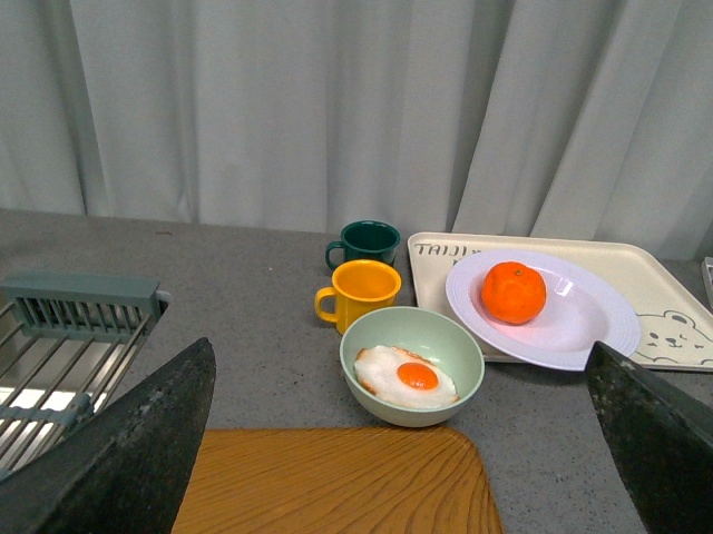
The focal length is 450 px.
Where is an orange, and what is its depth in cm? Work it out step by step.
Pixel: (514, 292)
Edges: (484, 282), (545, 303)
Size in the image = √((545 − 484)² + (303 − 282)²) = 65 px
Real size ≈ 7.3 cm
Depth = focal length × real size / size in the image = 450 × 7.3 / 65 = 50.5 cm
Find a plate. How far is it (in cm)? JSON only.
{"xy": [585, 312], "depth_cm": 56.5}
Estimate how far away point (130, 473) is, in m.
0.068
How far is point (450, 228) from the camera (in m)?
0.708
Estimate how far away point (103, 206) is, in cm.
72.8
